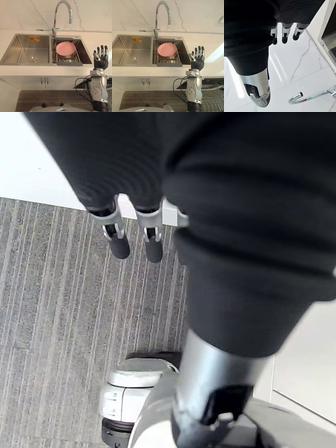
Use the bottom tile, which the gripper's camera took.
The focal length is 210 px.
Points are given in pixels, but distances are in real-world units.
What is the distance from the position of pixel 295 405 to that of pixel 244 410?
17.51 inches

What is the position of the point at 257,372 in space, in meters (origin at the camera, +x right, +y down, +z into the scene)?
(0.035, 0.035, 0.077)

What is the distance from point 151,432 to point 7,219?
0.591m

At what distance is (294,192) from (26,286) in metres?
0.599

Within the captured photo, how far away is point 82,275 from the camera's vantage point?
536 millimetres

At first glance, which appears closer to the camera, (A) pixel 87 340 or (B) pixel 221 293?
(B) pixel 221 293

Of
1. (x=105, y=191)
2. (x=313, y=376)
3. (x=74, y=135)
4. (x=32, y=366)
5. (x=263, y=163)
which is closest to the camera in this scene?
(x=263, y=163)

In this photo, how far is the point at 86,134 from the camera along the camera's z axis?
68 mm

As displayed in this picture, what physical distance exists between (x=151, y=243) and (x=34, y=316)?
0.456m

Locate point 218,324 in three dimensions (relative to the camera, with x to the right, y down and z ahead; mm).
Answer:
(17, 15, 68)

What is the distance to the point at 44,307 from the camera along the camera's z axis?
524mm

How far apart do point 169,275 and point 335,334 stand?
36.7 cm

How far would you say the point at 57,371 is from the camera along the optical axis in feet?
1.687

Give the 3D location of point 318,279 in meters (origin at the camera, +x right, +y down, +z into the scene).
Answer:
(0.043, 0.000, 0.057)

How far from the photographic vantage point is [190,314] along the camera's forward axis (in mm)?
76

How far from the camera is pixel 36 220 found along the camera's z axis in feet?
1.776

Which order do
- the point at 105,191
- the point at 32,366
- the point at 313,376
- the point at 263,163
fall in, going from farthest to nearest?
1. the point at 32,366
2. the point at 313,376
3. the point at 105,191
4. the point at 263,163

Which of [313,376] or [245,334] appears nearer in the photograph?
[245,334]

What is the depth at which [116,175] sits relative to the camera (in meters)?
0.088

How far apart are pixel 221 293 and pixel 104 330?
50.8cm

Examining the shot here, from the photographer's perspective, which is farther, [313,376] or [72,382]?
[72,382]

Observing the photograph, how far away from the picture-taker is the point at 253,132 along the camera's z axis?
4.3cm

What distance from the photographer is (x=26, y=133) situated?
38.4 cm
